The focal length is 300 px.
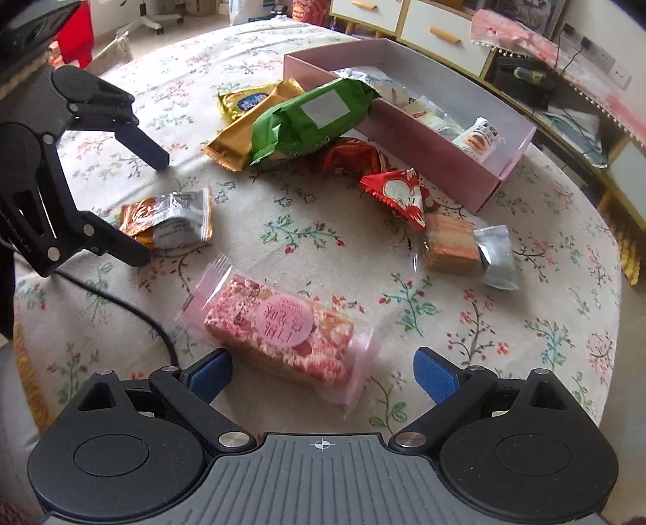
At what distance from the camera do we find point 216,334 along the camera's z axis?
13.8cm

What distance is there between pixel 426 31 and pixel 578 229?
1.012 m

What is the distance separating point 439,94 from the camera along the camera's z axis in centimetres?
33.8

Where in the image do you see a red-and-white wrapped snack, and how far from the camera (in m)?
(397, 194), 0.184 m

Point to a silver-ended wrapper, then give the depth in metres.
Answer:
[460, 244], 0.186 metres

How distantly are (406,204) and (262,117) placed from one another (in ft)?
0.379

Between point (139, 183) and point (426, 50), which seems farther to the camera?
point (426, 50)

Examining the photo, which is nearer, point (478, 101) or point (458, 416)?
point (458, 416)

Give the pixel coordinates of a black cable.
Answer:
[134, 309]

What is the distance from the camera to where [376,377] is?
0.157 m

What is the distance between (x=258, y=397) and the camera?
0.143 meters

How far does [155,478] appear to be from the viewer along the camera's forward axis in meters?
0.040

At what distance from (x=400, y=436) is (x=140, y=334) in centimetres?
15.2

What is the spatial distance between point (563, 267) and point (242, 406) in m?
0.291

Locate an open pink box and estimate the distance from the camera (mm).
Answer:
(441, 142), 210 mm

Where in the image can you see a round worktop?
[524,307]

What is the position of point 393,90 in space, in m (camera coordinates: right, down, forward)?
(0.072, -0.194, 0.261)

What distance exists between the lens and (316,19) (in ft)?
3.626

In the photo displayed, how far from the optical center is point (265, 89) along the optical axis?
0.806 feet

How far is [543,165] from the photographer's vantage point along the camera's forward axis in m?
0.307

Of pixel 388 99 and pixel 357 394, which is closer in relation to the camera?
pixel 357 394

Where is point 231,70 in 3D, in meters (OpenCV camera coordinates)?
(-0.121, -0.275, 0.315)
